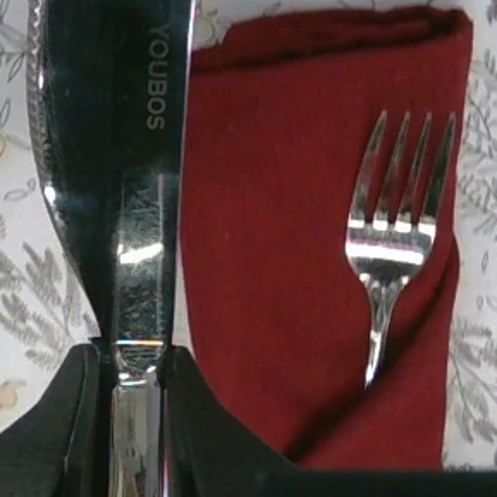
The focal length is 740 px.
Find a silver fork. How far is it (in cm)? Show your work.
Pixel: (389, 239)
Edge pixels: (346, 237), (428, 254)
Size in pixels = √((428 − 346)² + (254 − 237)²) = 84 px
Real size ≈ 2.6 cm
Distance = focal length × real size / size in pixels = 740 × 2.6 / 84 = 22.9 cm
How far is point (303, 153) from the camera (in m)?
0.217
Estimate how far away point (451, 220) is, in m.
0.235
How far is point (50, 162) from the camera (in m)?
0.114
